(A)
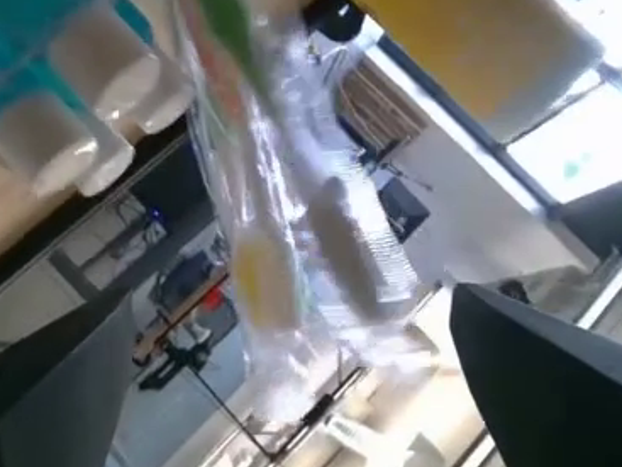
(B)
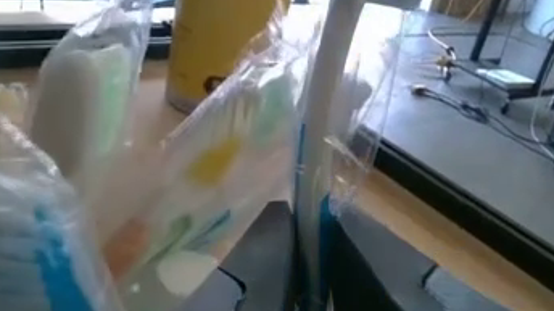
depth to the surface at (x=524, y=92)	3.11 m
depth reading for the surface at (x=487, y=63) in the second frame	3.48 m
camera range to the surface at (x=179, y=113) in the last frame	0.48 m
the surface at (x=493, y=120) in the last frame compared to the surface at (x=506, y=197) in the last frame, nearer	The surface at (x=506, y=197) in the last frame
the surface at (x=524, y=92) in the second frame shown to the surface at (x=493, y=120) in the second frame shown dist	0.38 m
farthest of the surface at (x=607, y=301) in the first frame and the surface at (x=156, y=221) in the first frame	The surface at (x=607, y=301) in the first frame
